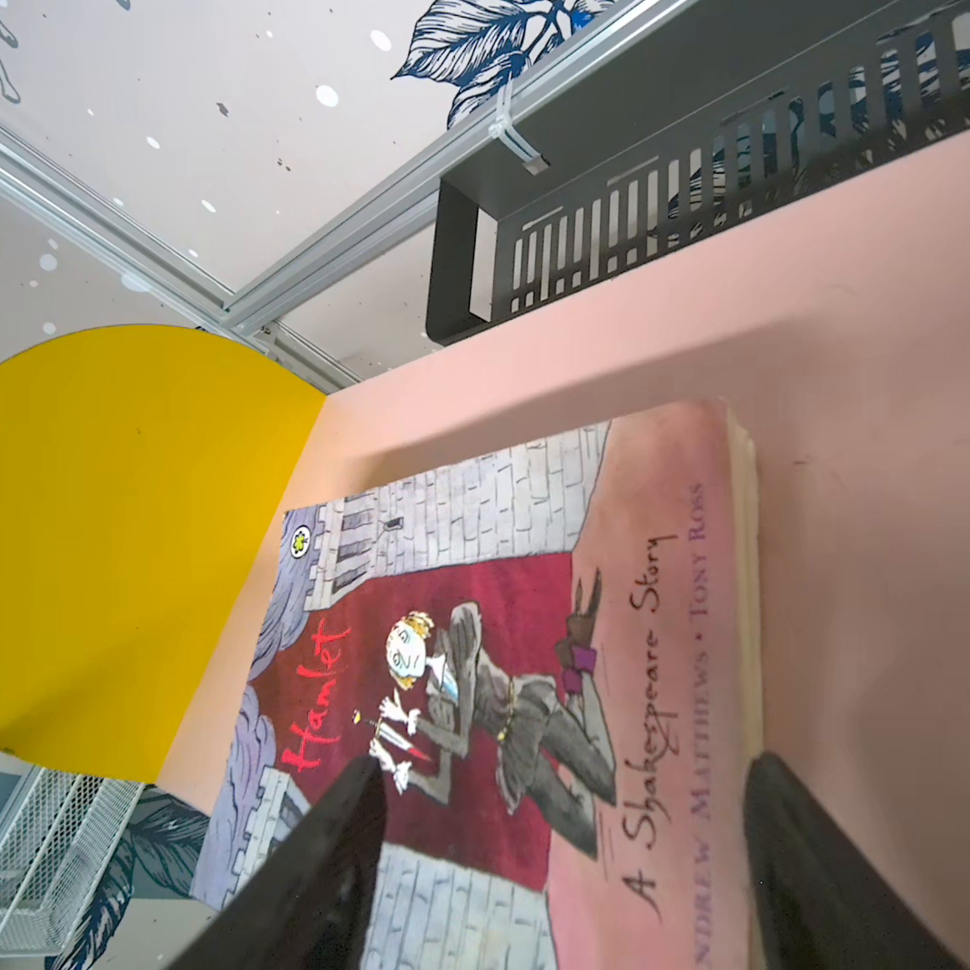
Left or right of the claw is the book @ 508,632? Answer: My answer: left.
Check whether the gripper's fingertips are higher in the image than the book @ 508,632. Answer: Nope.
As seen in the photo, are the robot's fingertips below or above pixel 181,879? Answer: In the photo, the robot's fingertips are above pixel 181,879.
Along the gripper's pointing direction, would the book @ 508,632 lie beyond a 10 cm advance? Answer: Nope.
